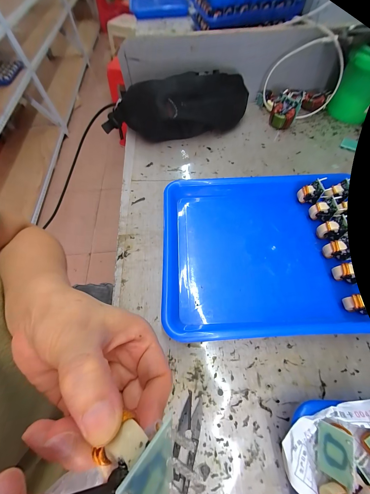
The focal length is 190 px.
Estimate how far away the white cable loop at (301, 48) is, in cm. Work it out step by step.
Opposite edges: (304, 44), (304, 119)
Physical size ≈ 16.3 cm
Size in the image = 119 − 44 = 75 px
Depth = focal length × physical size ÷ size in the image = 190 × 16.3 ÷ 75 = 41.3 cm
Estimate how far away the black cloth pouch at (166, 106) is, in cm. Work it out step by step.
Opposite edges: (102, 125), (247, 102)
Physical size ≈ 31.9 cm
Size in the image = √((247 − 102)² + (125 − 102)²) = 147 px
Depth = focal length × physical size ÷ size in the image = 190 × 31.9 ÷ 147 = 41.2 cm
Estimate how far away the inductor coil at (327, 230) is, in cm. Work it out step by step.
Opposite edges: (316, 230), (338, 230)
Physical size ≈ 3.4 cm
Size in the image = 338 − 316 = 22 px
Depth = focal length × physical size ÷ size in the image = 190 × 3.4 ÷ 22 = 29.4 cm
